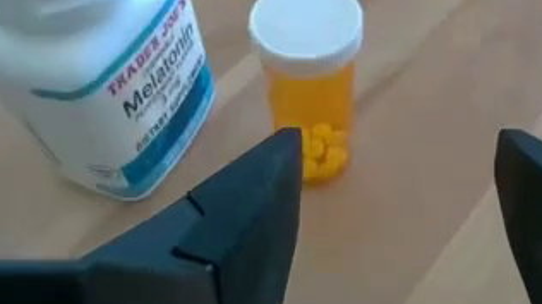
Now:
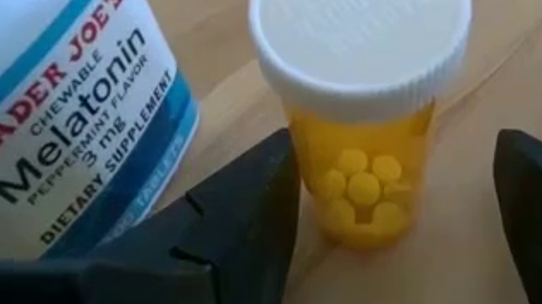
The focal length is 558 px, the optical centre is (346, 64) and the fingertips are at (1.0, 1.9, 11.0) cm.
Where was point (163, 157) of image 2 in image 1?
[197, 111]
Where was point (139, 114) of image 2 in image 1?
[187, 77]
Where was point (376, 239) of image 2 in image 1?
[328, 172]
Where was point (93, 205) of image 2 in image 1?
[161, 131]
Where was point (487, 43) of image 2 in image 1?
[402, 40]
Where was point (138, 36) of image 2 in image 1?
[190, 28]
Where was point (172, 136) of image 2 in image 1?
[201, 98]
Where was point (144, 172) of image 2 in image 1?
[187, 118]
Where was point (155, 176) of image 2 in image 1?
[190, 121]
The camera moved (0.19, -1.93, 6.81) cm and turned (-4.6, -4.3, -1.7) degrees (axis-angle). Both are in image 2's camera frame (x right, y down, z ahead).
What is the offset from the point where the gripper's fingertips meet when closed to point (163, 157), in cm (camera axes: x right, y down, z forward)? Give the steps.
In image 1: (197, 111)
Lens distortion: small
Corrected for the turn = (197, 111) rotated by (4.6, 4.3, 1.7) degrees = (241, 62)
Parallax in y = 62 - 157 = -95 px
Pixels from centre = 62 - 64 = -2 px
Depth = (focal length · move down - pixels from centre · move ahead) / parallax = (558 · (-1.93) - (-2) · 6.81) / (-95) = (-1076.94 - (-13.62)) / (-95) = -1063.32 / (-95) = 11.2 cm
Right of the camera = (x - centre x) · depth / focal length = (163 - 346) · 11.2 / 558 = -3.7 cm
Down from the camera = (y - centre y) · depth / focal length = (157 - 64) · 11.2 / 558 = 1.9 cm
From the fingertips = (right, down, depth) - fingertips = (-3.7, 1.9, 11.2) - (1.0, 1.9, 11.0) = (-4.7, 0.0, 0.2) cm
Between the fingers? maybe
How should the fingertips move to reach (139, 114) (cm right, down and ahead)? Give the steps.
In image 1: (187, 77)
Lens distortion: small
Corrected for the turn = (187, 77) rotated by (4.6, 4.3, 1.7) degrees = (232, 28)
Parallax in x = 232 - 139 = 93 px
Pixels from centre = 232 - 346 = -114 px
Depth = (focal length · move right - pixels from centre · move ahead) / parallax = (558 · 0.19 - (-114) · 6.81) / 93 = (106.02 - (-776.34)) / 93 = 882.36 / 93 = 9.5 cm
Right of the camera = (x - centre x) · depth / focal length = (139 - 346) · 9.5 / 558 = -3.5 cm
Down from the camera = (y - centre y) · depth / focal length = (114 - 64) · 9.5 / 558 = 0.9 cm
From the fingertips = (right, down, depth) - fingertips = (-3.5, 0.9, 9.5) - (1.0, 1.9, 11.0) = (-4.5, -1.0, -1.5) cm
Between the fingers? maybe
